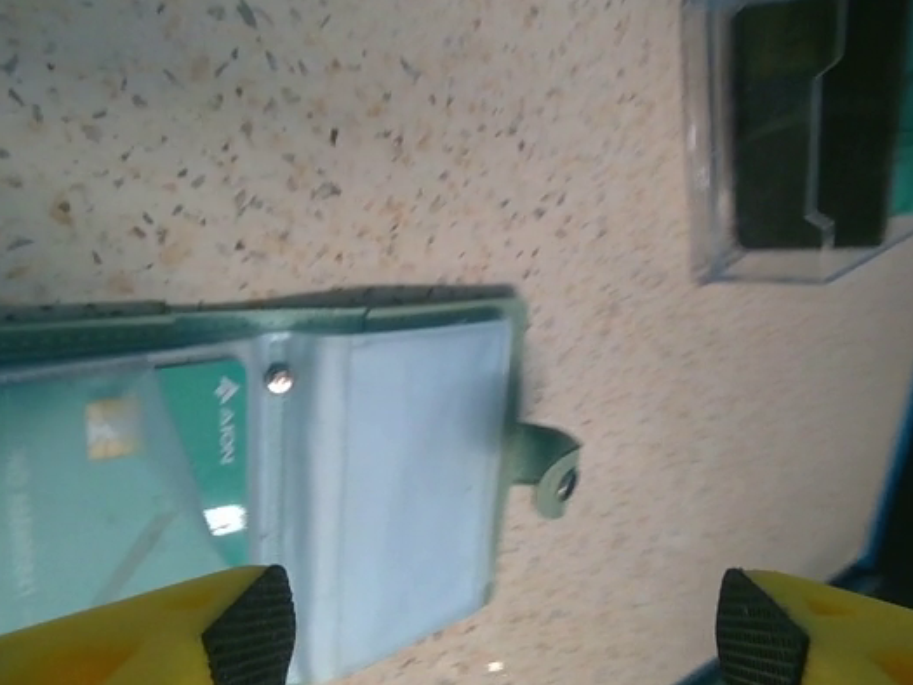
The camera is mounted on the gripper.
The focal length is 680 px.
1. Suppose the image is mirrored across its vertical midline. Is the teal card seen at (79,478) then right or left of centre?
right
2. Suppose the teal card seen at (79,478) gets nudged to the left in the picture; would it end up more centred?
no
